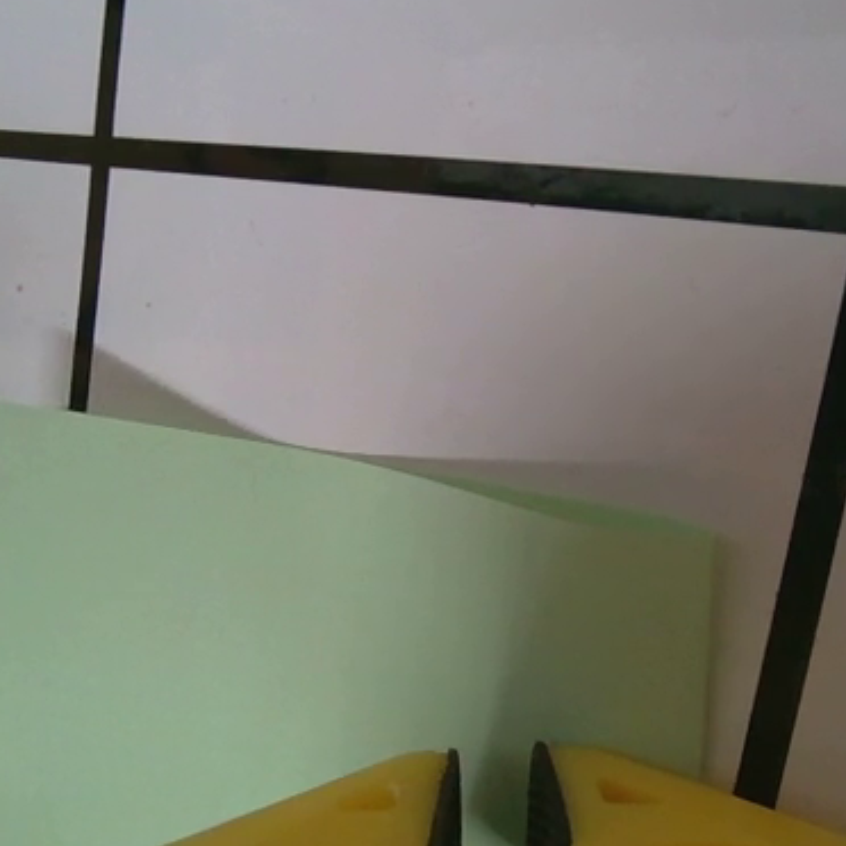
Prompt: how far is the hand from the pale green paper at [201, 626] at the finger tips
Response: 1.8 inches

